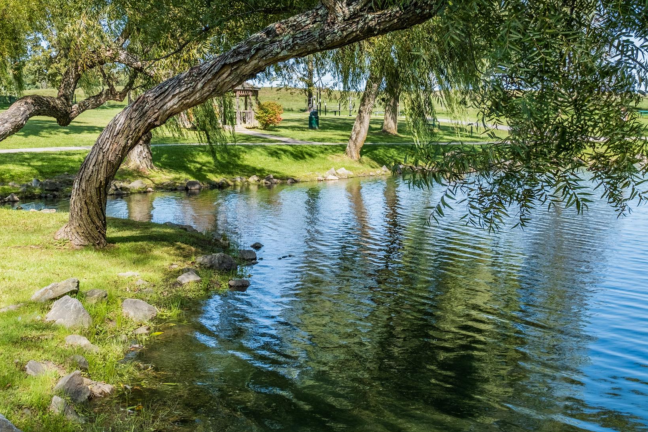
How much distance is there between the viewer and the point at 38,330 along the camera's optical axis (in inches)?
322

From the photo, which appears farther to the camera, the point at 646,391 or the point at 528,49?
the point at 646,391

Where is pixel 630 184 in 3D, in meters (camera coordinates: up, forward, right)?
(0.34, 7.26, 3.21)

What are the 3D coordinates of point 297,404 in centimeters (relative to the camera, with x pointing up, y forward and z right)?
(-204, 741, -30)

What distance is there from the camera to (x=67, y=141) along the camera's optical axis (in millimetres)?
32914

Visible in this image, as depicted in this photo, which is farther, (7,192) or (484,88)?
(7,192)

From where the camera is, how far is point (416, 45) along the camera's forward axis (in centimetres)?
1292

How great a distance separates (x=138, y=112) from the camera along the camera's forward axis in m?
11.2

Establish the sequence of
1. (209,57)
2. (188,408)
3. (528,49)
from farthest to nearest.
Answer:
(209,57) → (188,408) → (528,49)

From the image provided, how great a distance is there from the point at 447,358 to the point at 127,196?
664 inches

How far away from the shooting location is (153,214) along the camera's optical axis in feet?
64.7

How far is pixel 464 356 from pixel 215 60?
5.67m

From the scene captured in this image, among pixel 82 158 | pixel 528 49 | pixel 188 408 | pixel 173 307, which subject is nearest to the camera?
pixel 528 49

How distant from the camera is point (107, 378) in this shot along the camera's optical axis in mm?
7611

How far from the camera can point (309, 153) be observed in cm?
3351

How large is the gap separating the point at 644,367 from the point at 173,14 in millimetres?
10051

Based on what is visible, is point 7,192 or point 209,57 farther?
point 7,192

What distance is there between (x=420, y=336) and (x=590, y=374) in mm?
2252

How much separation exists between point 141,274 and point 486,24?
23.6ft

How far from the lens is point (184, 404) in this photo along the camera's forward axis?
23.6ft

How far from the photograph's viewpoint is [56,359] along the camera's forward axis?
7.59 metres

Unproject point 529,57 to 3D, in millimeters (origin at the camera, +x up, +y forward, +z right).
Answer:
(1382, 5908, 1783)

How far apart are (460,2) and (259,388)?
4.68 metres
